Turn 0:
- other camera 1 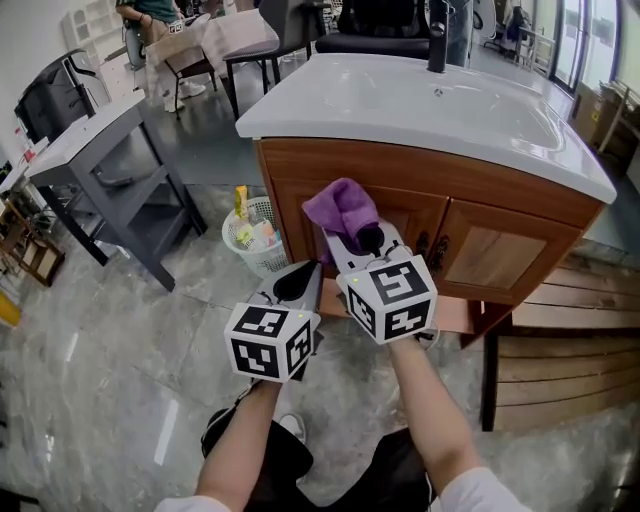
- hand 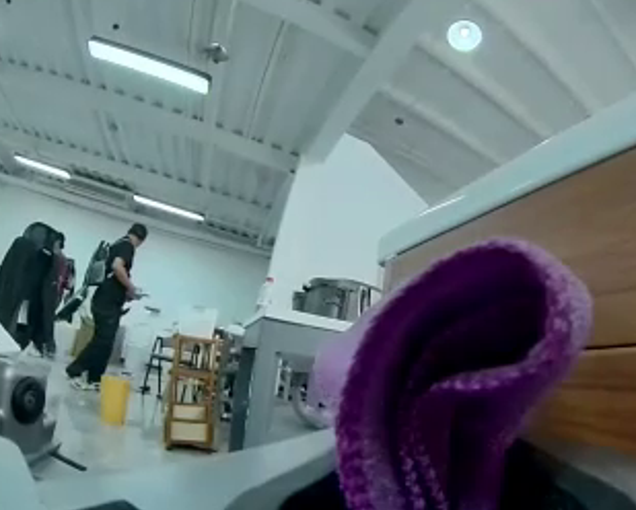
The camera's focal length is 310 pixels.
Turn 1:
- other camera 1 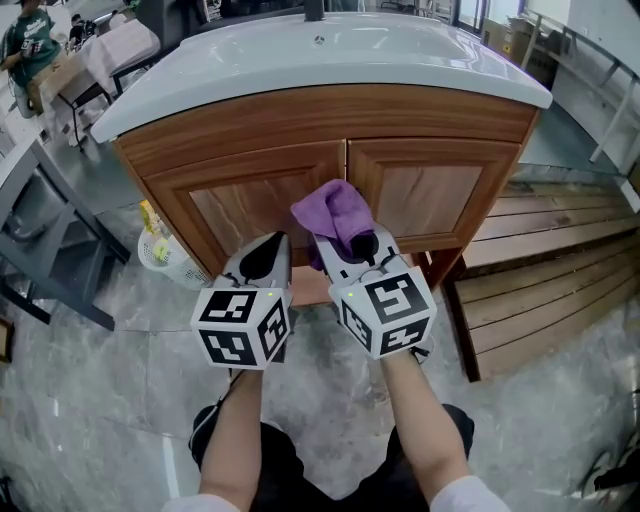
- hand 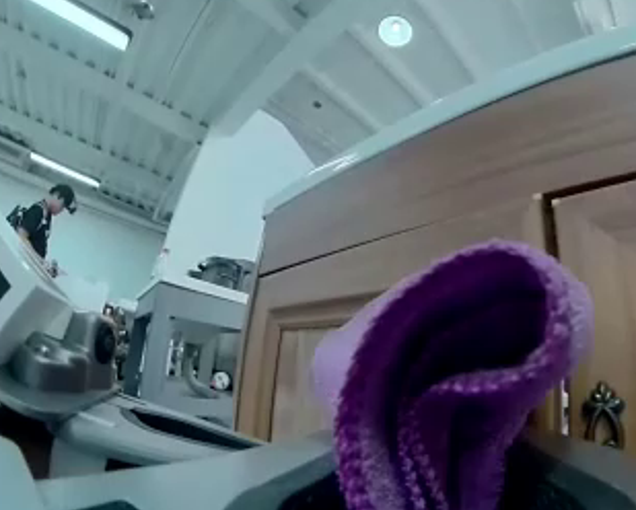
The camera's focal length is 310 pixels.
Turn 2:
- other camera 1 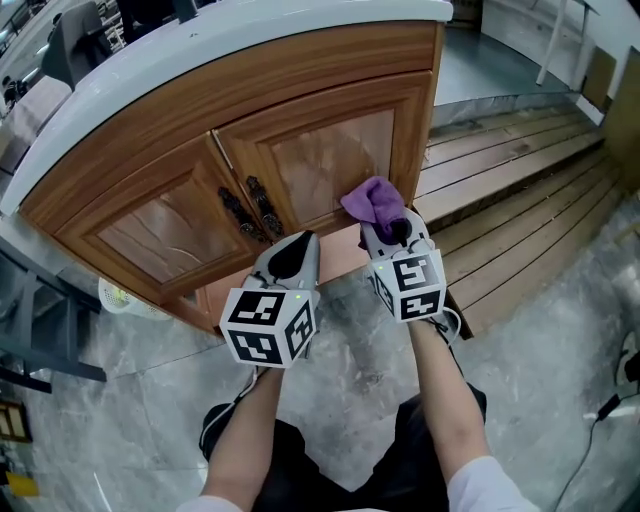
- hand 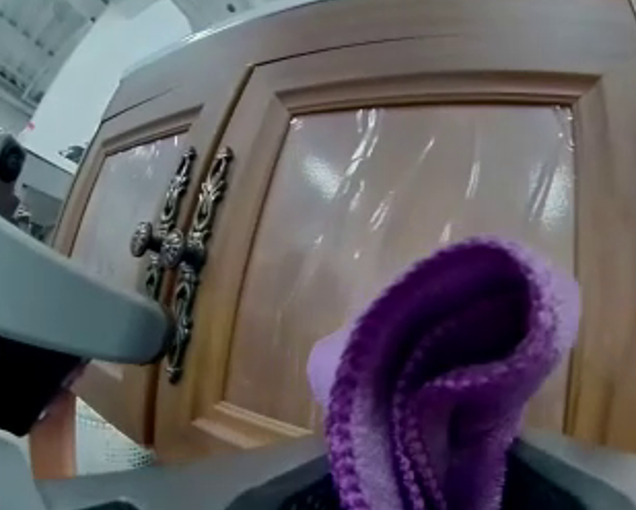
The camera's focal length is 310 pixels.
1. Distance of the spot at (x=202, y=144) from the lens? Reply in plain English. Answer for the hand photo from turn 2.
It's 0.23 meters away.
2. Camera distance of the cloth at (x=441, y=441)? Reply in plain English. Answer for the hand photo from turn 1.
Roughly 0.06 meters.
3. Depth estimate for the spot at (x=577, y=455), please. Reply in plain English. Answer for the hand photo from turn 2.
0.05 meters, roughly.
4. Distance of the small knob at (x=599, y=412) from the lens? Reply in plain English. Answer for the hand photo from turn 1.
The camera is 0.07 meters from the small knob at (x=599, y=412).
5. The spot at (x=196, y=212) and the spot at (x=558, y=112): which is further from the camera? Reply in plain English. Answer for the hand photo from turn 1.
the spot at (x=196, y=212)
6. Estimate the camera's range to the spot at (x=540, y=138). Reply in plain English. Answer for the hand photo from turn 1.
The spot at (x=540, y=138) sits about 0.12 meters away.
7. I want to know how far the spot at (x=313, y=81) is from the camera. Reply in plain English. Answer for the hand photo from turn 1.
The depth is 4.55 meters.
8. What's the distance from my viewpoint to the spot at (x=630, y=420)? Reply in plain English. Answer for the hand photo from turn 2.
0.07 meters.
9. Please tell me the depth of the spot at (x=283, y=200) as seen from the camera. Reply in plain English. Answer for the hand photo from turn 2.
It's 0.19 meters away.
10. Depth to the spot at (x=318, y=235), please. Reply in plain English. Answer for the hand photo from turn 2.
Looks like 0.17 meters.
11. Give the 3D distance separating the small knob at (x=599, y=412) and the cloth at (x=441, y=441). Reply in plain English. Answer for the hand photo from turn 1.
Around 0.06 meters.
